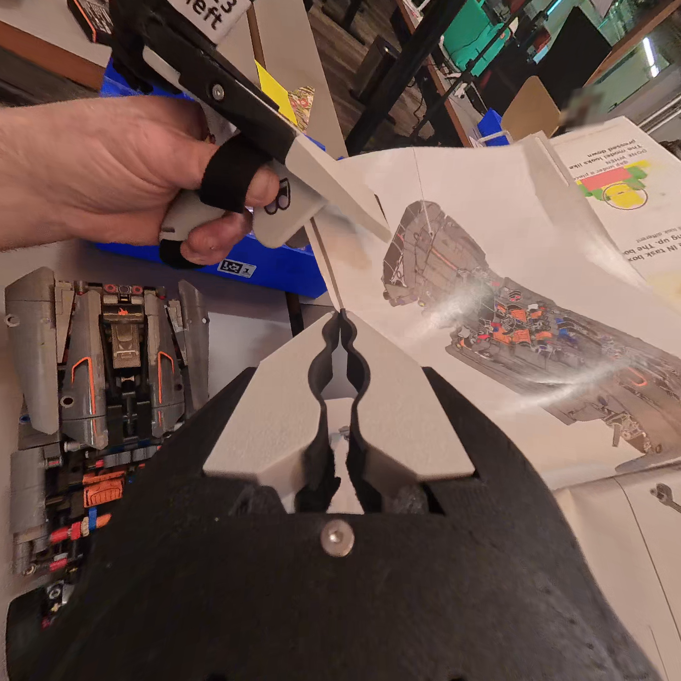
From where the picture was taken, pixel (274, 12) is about 25.4 inches away.
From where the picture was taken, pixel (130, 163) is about 5.3 inches away.
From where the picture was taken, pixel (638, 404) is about 6.5 inches away.
